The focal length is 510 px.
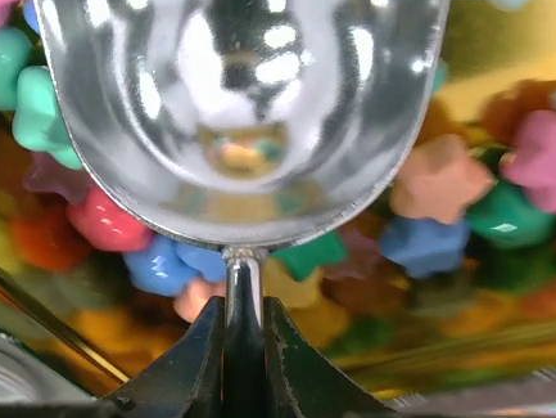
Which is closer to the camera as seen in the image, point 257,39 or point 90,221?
point 257,39

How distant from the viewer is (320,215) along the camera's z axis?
11.1cm

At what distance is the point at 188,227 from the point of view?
0.361 ft

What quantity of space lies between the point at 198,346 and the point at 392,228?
0.217 ft

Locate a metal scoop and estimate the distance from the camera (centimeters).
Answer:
(242, 55), 9.7 centimeters

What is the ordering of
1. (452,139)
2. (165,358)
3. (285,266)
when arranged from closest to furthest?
(165,358), (452,139), (285,266)

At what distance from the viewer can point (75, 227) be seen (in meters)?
0.137

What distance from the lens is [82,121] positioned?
0.320 feet

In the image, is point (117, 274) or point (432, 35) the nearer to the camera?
point (432, 35)

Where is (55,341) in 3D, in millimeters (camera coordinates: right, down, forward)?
(-56, 33, 122)

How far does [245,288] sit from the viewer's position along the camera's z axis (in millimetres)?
112

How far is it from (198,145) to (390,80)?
40mm

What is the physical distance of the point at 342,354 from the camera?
0.524 ft

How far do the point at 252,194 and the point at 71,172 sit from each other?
5.0 cm

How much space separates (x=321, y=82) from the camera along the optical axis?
0.101 m

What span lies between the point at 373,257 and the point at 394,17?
2.88 inches

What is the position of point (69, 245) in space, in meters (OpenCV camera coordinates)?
(-0.058, 0.010, 0.137)

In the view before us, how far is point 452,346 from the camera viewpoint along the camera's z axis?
0.152 m
